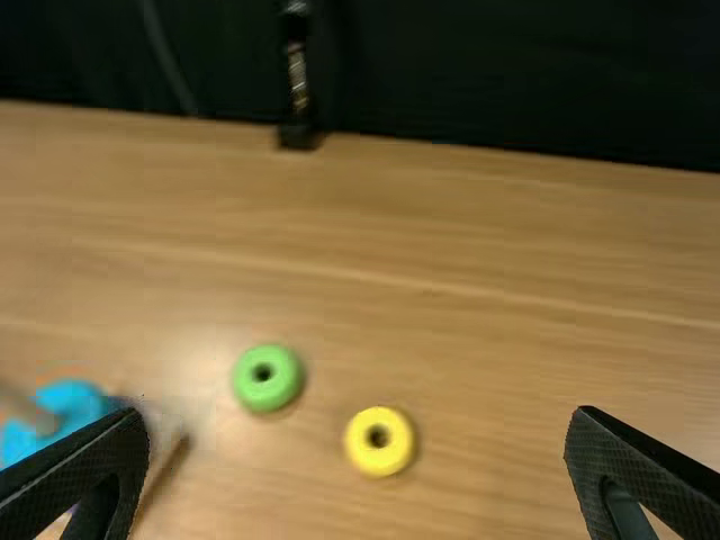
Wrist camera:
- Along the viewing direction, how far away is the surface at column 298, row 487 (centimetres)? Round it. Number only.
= 31
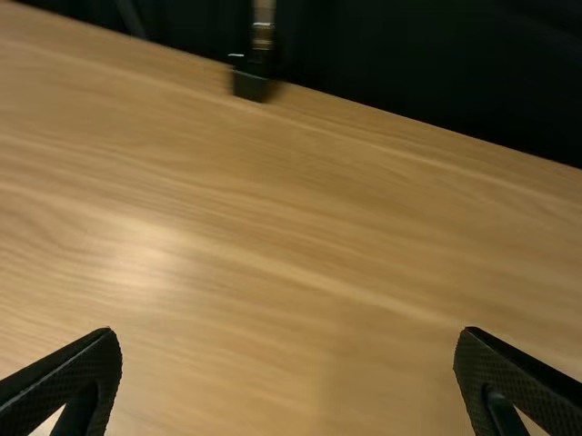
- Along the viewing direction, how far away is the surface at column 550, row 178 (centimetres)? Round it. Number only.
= 40
